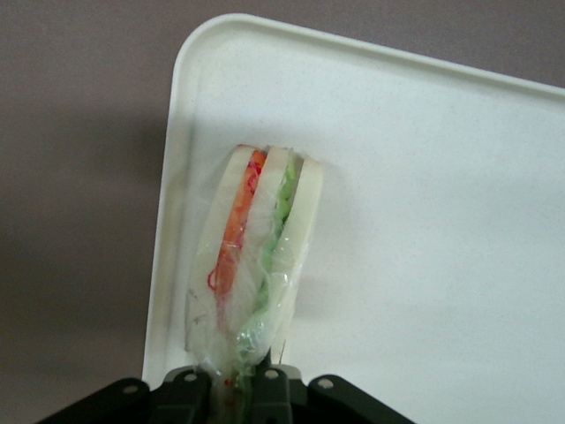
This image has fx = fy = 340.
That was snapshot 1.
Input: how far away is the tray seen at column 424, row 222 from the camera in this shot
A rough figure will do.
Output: 0.21 metres
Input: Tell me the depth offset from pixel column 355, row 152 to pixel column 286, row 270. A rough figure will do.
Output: -0.06 metres
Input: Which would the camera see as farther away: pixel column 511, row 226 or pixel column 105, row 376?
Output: Pixel column 105, row 376
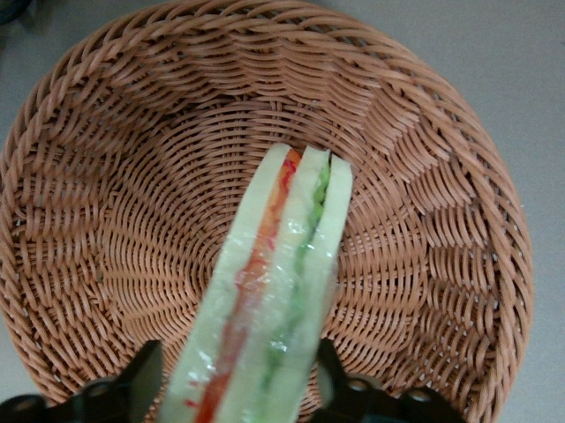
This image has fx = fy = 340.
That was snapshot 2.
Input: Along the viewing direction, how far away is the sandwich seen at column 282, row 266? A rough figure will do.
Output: 0.15 metres
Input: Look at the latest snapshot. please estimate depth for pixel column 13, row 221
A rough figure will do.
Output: 0.20 metres
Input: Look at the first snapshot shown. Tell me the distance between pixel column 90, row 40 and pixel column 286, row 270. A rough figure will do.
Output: 0.17 metres
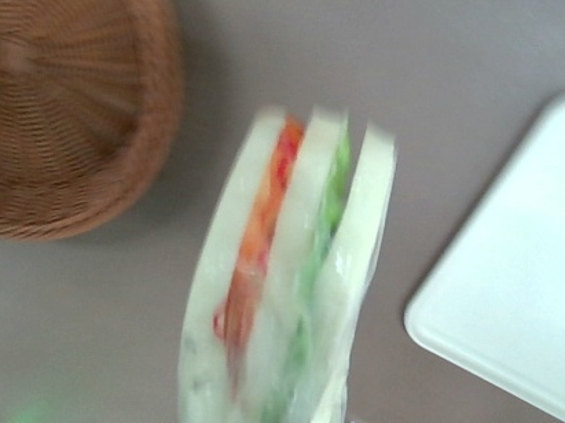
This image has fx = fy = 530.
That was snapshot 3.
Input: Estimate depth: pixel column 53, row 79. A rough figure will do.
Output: 0.46 metres
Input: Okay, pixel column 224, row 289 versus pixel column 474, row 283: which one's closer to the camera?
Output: Pixel column 224, row 289
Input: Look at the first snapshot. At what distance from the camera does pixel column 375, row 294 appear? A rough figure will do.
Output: 0.22 metres
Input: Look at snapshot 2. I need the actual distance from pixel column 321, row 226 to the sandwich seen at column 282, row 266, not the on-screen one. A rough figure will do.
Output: 0.03 metres
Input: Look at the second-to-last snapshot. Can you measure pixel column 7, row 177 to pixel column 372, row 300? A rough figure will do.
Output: 0.22 metres
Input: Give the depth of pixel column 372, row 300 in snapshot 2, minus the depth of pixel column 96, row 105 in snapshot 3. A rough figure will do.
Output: -0.25 metres
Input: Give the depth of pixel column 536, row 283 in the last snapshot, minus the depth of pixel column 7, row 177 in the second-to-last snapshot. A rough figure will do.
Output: 0.28 metres
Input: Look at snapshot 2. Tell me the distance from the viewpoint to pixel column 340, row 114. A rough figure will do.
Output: 0.19 metres
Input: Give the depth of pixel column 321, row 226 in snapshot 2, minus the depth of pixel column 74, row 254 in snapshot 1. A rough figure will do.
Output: -0.06 metres
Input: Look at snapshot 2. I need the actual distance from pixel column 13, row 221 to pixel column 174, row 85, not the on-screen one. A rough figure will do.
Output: 0.12 metres
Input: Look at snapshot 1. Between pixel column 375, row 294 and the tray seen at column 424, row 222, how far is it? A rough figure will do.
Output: 0.06 metres
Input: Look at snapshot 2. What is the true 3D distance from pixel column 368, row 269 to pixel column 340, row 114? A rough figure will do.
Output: 0.09 metres
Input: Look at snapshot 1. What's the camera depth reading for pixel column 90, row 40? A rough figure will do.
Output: 0.18 metres
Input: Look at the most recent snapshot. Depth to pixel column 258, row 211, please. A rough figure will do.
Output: 0.14 metres
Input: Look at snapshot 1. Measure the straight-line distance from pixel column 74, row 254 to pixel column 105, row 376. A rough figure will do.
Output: 0.10 metres
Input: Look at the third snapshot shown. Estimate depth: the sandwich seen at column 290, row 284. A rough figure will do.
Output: 0.13 metres
